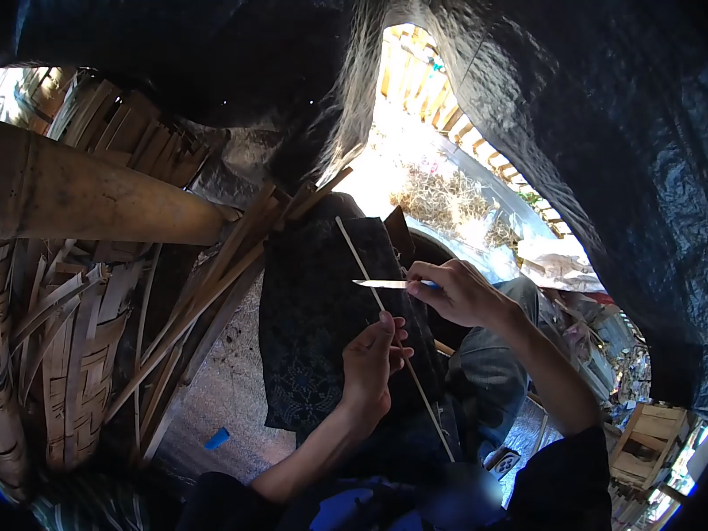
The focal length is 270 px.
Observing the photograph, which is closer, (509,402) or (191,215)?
(191,215)

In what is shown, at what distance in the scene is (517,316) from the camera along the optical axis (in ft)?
0.951

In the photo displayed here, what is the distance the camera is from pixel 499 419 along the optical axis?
35.0 cm

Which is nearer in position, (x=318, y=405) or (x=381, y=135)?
(x=318, y=405)

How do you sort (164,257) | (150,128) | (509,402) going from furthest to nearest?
1. (164,257)
2. (509,402)
3. (150,128)

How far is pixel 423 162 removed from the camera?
3.403 feet

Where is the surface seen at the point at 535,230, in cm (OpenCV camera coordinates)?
(85.1, -15.4, 105.8)

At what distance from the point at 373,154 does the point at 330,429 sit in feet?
3.396

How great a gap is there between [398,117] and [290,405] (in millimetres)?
1173

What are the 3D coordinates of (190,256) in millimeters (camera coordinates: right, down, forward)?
(-371, -18, 537)

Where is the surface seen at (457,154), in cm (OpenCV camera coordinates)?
(44.0, -46.5, 102.3)

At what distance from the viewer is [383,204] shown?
104.7cm

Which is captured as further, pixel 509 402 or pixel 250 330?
pixel 250 330

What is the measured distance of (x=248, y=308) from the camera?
19.23 inches

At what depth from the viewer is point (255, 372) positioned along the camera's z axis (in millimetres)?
489

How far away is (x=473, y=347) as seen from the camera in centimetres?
47.5

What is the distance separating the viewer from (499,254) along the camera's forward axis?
1096mm

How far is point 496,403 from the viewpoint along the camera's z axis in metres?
0.364

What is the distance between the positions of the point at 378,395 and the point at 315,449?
9.7 cm

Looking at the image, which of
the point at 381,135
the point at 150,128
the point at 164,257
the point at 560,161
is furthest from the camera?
the point at 381,135

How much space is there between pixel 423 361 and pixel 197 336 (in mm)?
420

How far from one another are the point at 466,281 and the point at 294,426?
0.315 metres

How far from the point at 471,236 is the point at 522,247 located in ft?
0.804
